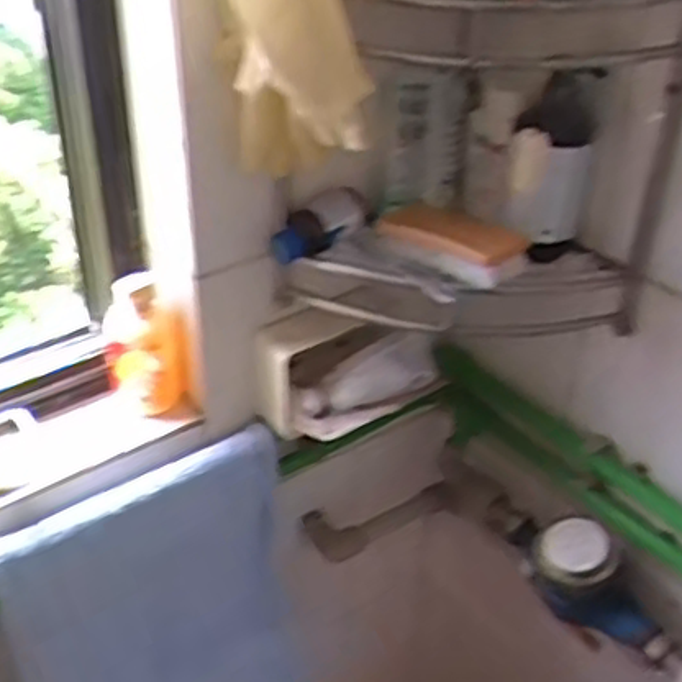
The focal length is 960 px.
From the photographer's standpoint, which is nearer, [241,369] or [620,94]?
[620,94]

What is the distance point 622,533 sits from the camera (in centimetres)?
101.0

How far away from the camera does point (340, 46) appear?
74.4 cm

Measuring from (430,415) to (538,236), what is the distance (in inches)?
17.96

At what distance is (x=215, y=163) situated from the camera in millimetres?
816

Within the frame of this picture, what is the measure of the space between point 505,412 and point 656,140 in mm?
384

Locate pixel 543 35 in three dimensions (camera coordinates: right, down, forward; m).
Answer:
(0.177, -0.268, 0.852)

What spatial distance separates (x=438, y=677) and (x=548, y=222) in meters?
0.804

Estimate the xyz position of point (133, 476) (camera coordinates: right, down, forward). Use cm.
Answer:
(-20.3, 13.2, 93.1)

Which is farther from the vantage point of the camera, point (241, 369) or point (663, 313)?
point (241, 369)

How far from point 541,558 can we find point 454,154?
16.56 inches

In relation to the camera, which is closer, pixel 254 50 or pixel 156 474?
pixel 254 50

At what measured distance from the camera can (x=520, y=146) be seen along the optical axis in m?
0.866

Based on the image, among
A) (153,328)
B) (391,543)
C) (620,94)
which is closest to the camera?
(620,94)

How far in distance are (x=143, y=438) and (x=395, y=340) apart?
0.270 m

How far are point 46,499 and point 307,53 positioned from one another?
1.530 ft

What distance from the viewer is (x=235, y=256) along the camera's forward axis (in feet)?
2.903

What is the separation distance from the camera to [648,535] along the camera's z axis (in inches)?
38.56

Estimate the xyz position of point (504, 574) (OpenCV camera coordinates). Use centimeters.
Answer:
(22.3, 32.1, 133.3)

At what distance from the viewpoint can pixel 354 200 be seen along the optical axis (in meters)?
0.894

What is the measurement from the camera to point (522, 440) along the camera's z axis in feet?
3.570

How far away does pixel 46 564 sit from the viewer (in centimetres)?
87.8

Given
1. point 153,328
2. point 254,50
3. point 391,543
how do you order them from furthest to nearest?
1. point 391,543
2. point 153,328
3. point 254,50
